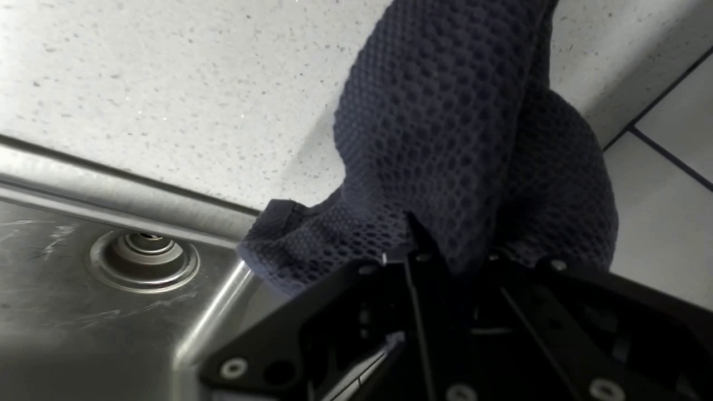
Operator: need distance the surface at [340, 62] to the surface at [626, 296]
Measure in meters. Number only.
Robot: 0.189
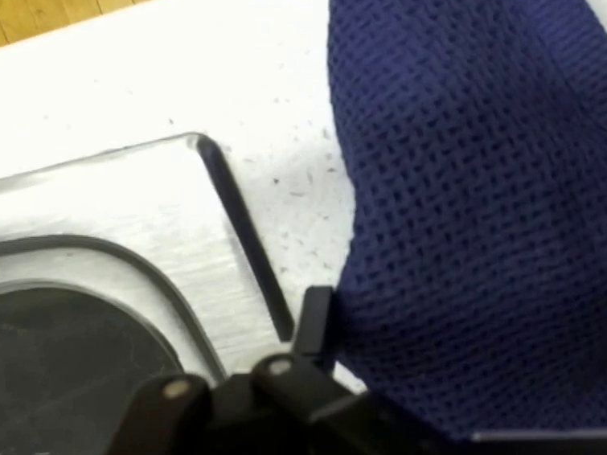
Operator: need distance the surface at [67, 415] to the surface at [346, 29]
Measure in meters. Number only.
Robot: 0.345
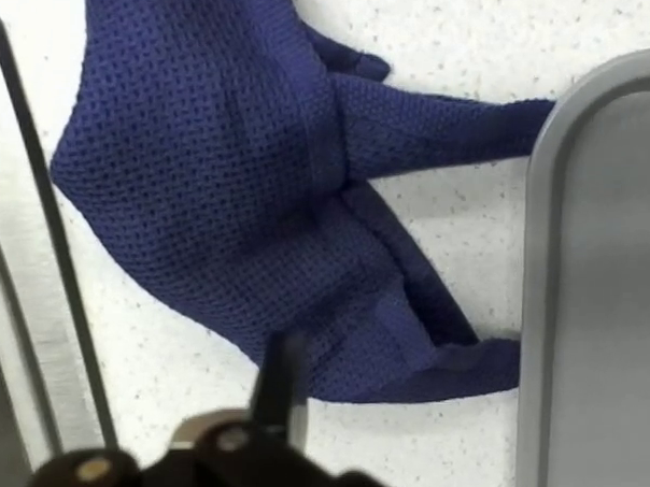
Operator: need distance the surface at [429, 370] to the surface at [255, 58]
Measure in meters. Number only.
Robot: 0.156
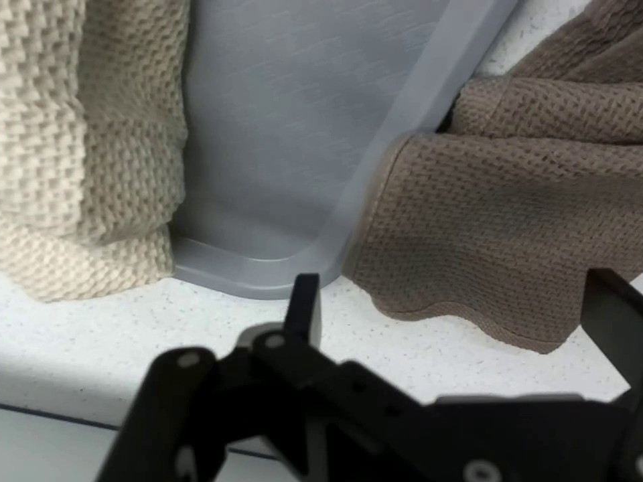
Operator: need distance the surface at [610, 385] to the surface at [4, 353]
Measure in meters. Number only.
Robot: 0.467
